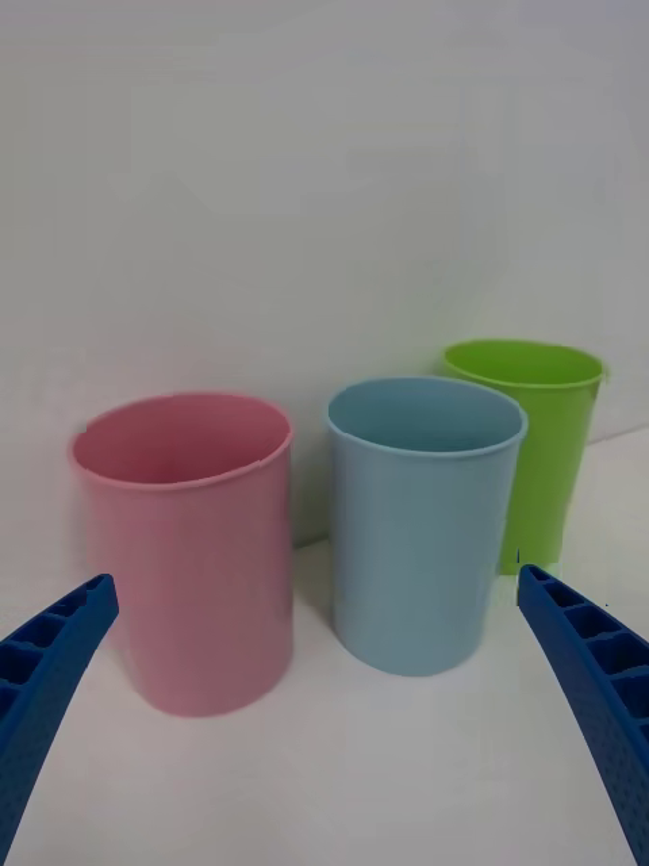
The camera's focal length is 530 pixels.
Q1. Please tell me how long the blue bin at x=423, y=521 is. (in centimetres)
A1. 26.9cm

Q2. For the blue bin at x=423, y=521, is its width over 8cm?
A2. yes

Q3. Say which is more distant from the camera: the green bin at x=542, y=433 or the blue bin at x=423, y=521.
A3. the green bin

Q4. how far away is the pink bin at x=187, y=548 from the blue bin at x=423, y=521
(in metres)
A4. 0.169m

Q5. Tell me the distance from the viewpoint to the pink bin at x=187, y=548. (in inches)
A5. 13.9in

